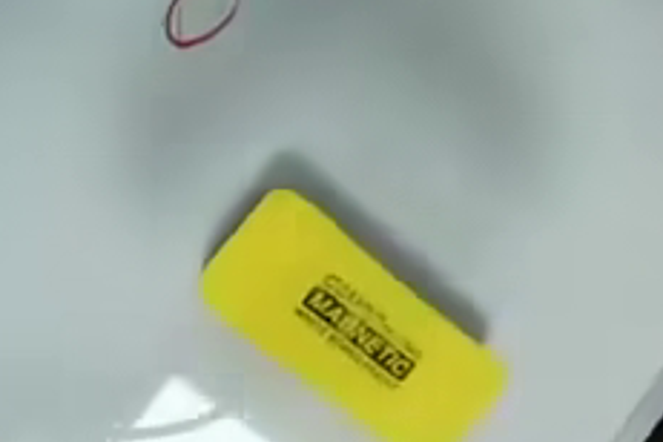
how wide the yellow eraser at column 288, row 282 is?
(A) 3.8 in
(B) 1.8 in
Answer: B
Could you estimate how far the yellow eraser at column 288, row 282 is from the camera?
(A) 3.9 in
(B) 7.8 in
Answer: B
